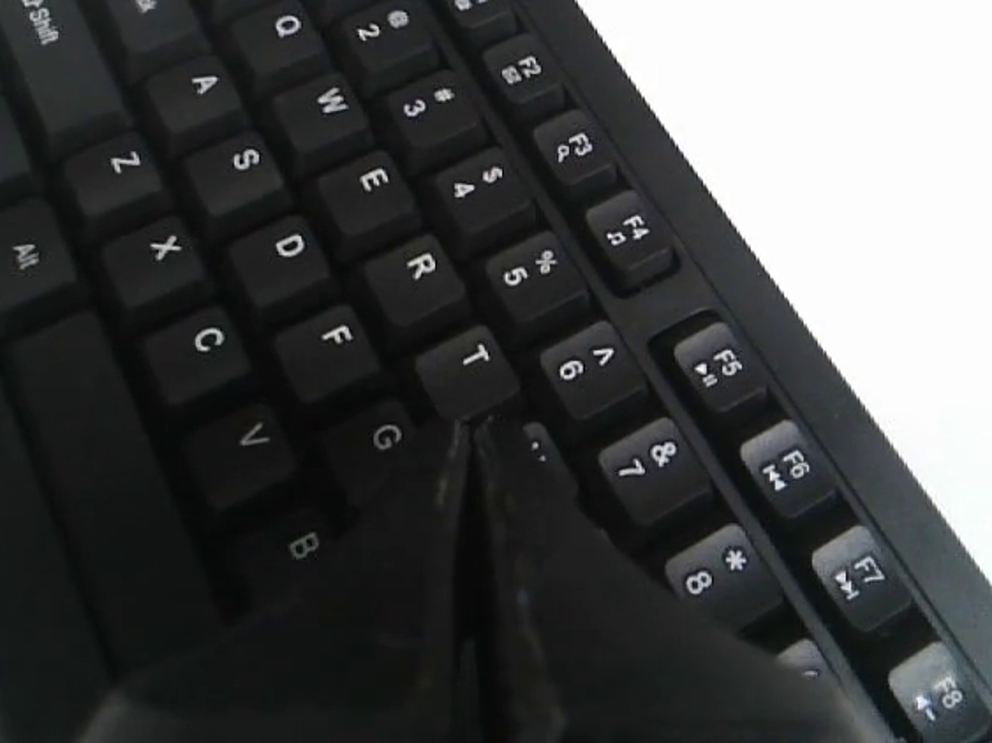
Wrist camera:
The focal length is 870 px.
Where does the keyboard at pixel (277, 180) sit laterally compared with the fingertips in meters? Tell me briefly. Close to 0.033 metres left.
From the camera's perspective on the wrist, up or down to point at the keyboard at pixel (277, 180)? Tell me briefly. Move the hand up.
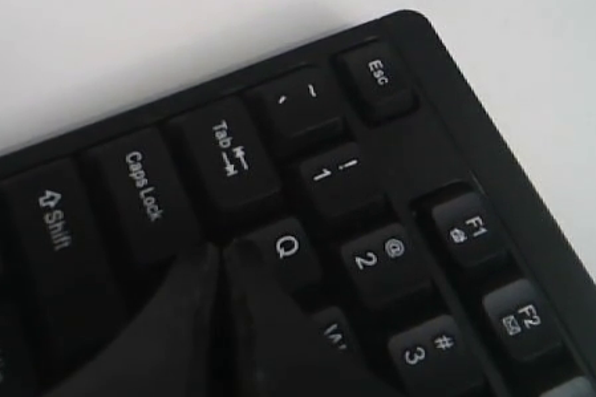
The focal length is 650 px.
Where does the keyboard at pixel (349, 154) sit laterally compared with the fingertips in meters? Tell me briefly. Close to 0.028 metres right.
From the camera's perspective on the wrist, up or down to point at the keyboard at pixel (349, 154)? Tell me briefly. Move the hand up.
